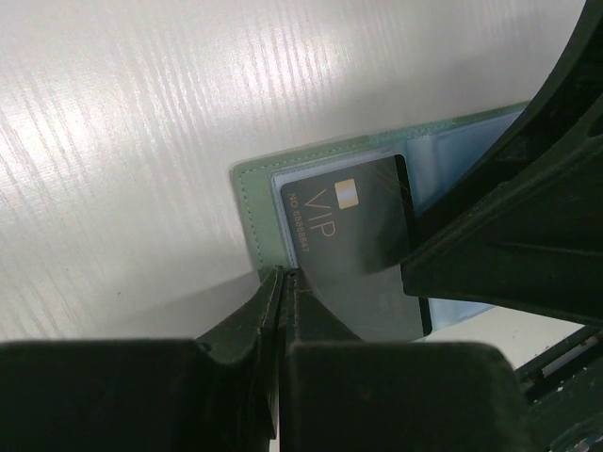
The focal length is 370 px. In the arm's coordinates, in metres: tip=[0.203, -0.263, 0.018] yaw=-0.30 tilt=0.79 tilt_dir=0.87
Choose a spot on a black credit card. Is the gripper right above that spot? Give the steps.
Black credit card: pixel (353, 227)
Going straight down, the gripper lands at: (282, 272)
Offset right in the picture: about 0.030 m
Offset up in the picture: about 0.019 m
Picture right, in the arm's axes = (cos(yaw), sin(yaw)) = (cos(-0.30), sin(-0.30)) = (0.955, -0.296)
Picture up, in the arm's axes = (-sin(yaw), cos(yaw)) = (0.296, 0.955)
Move = offset right * picture right + offset up * picture up = 0.030 * (0.955, -0.296) + 0.019 * (0.296, 0.955) = (0.034, 0.009) m
New position = tip + move = (0.203, -0.263) + (0.034, 0.009) = (0.237, -0.254) m
Distance to move = sqrt(0.034^2 + 0.009^2) = 0.035 m
Lined up (within 0.02 m)? 0.035 >= 0.02, so no
